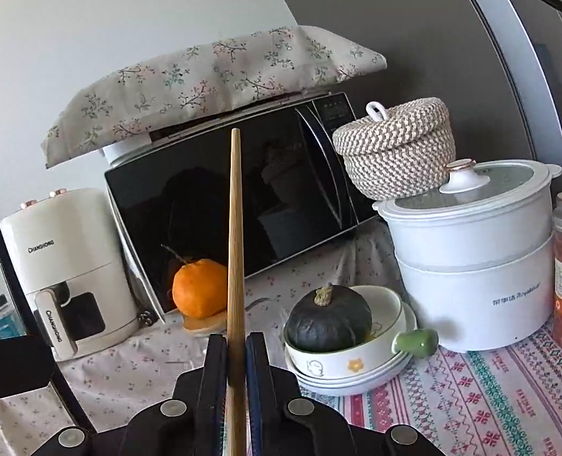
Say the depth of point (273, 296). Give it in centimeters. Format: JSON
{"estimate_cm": 57.3}
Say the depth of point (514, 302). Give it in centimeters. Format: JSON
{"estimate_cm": 27.6}
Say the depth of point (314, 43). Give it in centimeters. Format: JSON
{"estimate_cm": 53.0}
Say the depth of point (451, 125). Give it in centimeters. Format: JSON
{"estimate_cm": 58.1}
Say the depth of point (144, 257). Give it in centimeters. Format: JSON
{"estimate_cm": 45.8}
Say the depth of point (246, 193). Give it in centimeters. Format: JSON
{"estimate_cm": 51.8}
